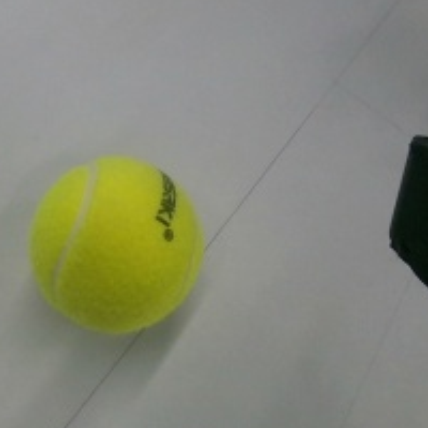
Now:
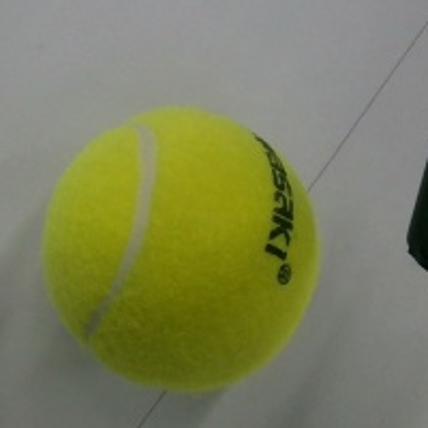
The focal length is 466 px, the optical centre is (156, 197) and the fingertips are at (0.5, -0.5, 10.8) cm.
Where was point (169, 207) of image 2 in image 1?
[102, 195]
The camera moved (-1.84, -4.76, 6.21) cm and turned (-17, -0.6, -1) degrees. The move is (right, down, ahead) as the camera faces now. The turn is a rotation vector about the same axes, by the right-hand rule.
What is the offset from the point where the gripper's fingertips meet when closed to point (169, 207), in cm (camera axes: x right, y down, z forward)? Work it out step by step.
Match in image 1: (102, 195)
Lens distortion: small
Without the rotation = (102, 195) rotated by (17, 0.6, 1) degrees = (106, 51)
Disparity in y = 51 - 207 = -156 px
Pixels from centre = 51 - 197 = -146 px
Depth = (focal length * move down - pixels from centre * move ahead) / disparity = (466 * (-4.76) - (-146) * 6.21) / (-156) = (-2218.16 - (-906.66)) / (-156) = -1311.5 / (-156) = 8.4 cm
Right of the camera = (x - centre x) * depth / focal length = (169 - 156) * 8.4 / 466 = 0.2 cm
Down from the camera = (y - centre y) * depth / focal length = (207 - 197) * 8.4 / 466 = 0.2 cm
Offset = (right, down, depth) - fingertips = (0.2, 0.2, 8.4) - (0.5, -0.5, 10.8) = (-0.3, 0.7, -2.4) cm
Between the fingers? yes
